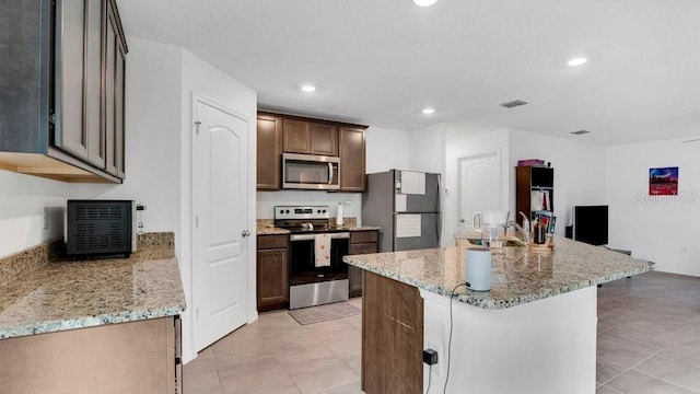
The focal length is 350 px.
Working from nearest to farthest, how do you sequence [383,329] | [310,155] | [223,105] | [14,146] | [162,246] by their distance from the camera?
1. [14,146]
2. [383,329]
3. [162,246]
4. [223,105]
5. [310,155]

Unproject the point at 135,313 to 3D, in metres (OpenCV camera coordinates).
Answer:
(-0.69, 0.37, 1.12)

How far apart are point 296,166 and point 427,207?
1854 millimetres

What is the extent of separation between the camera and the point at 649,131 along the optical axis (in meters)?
5.49

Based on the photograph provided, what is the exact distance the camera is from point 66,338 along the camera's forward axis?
109cm

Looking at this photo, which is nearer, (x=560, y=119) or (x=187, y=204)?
(x=187, y=204)

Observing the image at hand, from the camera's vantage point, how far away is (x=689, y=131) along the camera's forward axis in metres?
5.46

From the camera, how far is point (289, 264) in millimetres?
3936

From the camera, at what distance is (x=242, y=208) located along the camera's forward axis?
11.2ft

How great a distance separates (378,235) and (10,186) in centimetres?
369

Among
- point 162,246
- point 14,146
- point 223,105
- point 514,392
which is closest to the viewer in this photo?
point 14,146

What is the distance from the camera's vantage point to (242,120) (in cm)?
340

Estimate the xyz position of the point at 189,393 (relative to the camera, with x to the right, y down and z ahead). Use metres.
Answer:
(-1.03, 1.27, 2.25)

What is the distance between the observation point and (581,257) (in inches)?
82.6

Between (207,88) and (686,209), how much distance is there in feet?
24.9

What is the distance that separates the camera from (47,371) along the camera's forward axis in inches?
42.3

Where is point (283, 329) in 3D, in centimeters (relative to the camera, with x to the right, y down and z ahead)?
(-64, 128, 337)

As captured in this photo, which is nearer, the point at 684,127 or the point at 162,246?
the point at 162,246

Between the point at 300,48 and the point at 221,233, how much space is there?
67.6 inches

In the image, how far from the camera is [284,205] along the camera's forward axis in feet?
14.9

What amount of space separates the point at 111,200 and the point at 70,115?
1.12 meters

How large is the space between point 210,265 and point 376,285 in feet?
5.39

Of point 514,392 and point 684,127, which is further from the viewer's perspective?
point 684,127
